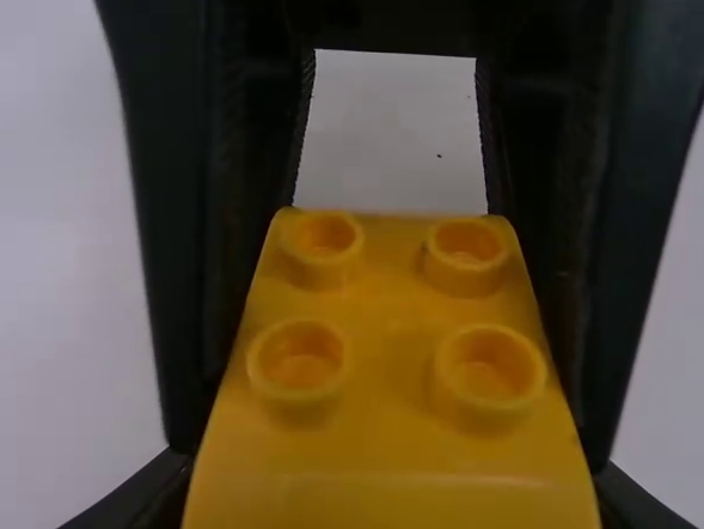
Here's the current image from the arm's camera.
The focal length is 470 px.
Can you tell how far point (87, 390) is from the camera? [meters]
around 0.112 m

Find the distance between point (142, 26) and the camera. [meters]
around 0.045 m

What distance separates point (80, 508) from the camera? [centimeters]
around 9.6 cm

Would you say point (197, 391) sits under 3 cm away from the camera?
no

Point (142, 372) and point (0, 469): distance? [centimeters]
around 3.2 cm

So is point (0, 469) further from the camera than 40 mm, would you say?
yes

